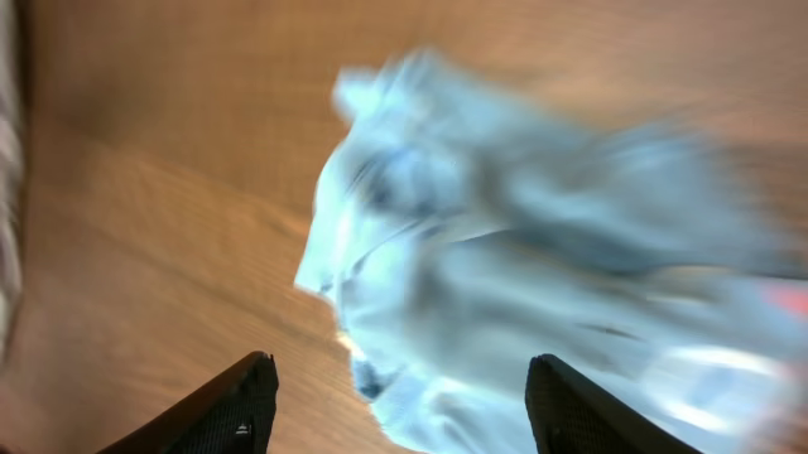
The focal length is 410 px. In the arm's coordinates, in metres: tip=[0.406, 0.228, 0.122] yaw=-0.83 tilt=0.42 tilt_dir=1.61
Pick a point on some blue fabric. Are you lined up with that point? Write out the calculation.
Blue fabric: pixel (523, 237)
Where the gripper would land: (479, 255)
Offset right in the image ≈ 0.021 m
Offset up in the image ≈ 0.011 m
Image right, in the arm's axes = (cos(yaw), sin(yaw)) = (cos(-0.83), sin(-0.83)) = (0.675, -0.738)
Image up, in the arm's axes = (-sin(yaw), cos(yaw)) = (0.738, 0.675)
Move = offset right × image right + offset up × image up = 0.021 × (0.675, -0.738) + 0.011 × (0.738, 0.675) = (0.022, -0.008) m
Goal = tip + move = (0.406, 0.228) + (0.022, -0.008) = (0.428, 0.220) m
Distance to move = √(0.022² + (-0.008)²) = 0.023 m
Lined up (within 0.02 m)? 0.023 ≥ 0.02, so no
